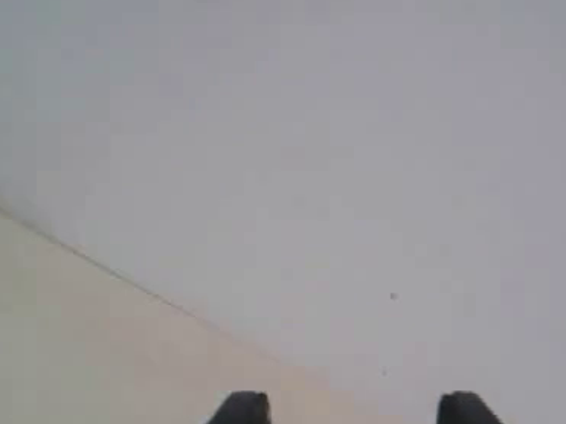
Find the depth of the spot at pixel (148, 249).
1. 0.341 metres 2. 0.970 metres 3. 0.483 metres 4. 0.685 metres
1. 0.341 metres
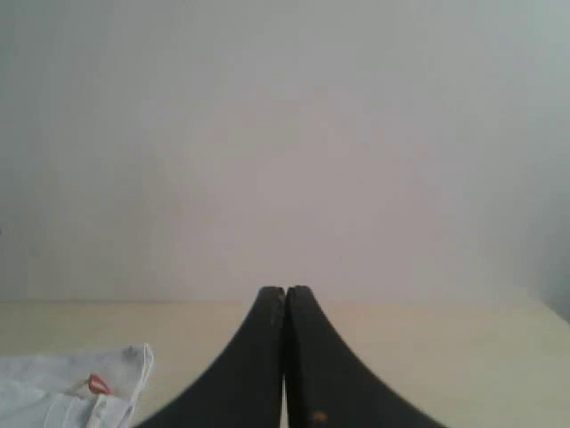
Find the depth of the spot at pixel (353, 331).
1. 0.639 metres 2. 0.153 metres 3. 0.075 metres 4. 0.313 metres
1. 0.639 metres
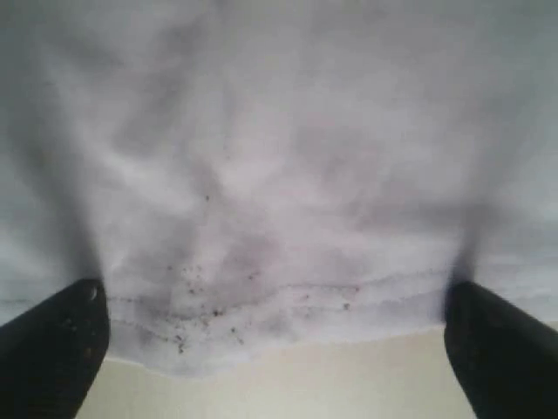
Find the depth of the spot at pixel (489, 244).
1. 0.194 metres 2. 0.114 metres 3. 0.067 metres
2. 0.114 metres
